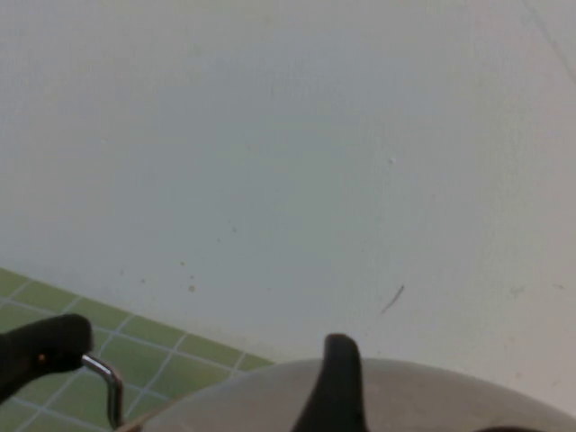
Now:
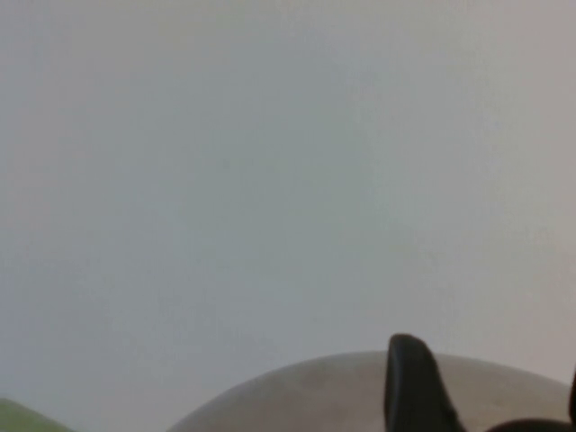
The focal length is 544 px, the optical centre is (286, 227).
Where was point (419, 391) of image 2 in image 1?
on the gripper
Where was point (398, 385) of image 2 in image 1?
on the gripper
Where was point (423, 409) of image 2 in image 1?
on the gripper
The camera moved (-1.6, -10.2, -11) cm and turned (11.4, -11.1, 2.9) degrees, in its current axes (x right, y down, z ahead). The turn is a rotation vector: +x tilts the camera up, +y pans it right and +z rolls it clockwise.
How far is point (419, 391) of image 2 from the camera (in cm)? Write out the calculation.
Same point in image 1: it moves with the camera, so can't triangulate
Depth ≈ 9.1 cm
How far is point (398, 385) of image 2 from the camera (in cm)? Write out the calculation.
Same point in image 1: it moves with the camera, so can't triangulate
Depth ≈ 9.4 cm
